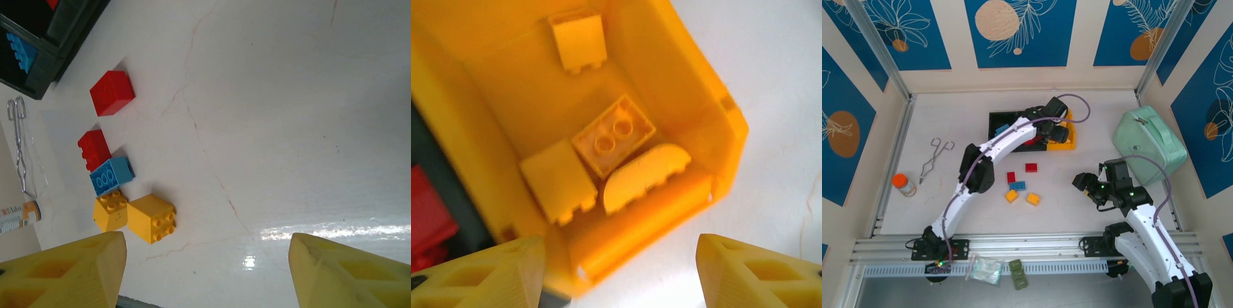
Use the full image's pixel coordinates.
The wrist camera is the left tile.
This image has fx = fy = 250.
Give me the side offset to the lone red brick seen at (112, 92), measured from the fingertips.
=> 9.5 cm to the left.
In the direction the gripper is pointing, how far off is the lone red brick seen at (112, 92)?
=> 18.3 cm.
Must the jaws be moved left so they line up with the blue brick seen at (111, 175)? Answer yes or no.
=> Yes.
